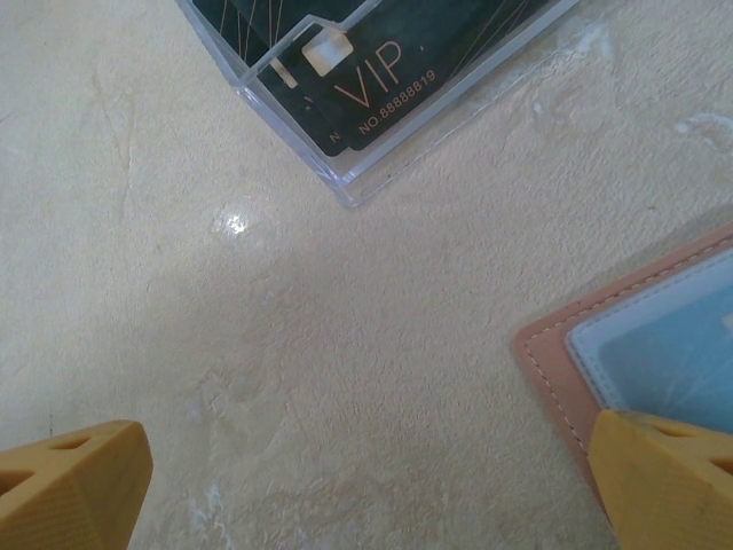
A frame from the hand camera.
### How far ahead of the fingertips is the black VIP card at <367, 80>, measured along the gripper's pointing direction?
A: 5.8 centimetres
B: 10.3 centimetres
A

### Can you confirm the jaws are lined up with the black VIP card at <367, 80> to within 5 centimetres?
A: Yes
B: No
B

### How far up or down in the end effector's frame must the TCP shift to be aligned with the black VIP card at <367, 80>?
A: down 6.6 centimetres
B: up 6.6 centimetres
B

